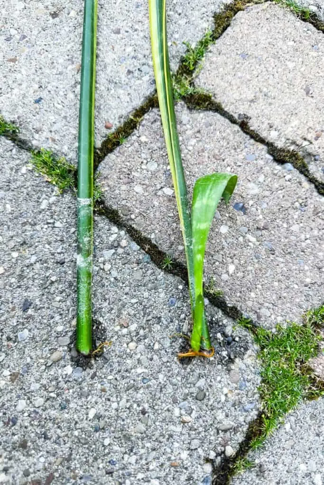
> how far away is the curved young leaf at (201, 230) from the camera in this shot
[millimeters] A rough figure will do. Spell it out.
four hundred seventy-eight millimetres
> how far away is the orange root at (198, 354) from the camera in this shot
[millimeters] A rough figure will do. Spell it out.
five hundred three millimetres
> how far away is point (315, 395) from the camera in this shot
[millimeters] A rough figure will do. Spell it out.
five hundred eight millimetres
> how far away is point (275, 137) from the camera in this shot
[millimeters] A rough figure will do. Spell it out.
five hundred sixty-two millimetres
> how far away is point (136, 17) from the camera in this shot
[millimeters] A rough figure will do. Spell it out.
five hundred ninety-three millimetres
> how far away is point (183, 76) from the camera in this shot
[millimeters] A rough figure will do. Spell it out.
five hundred seventy-three millimetres
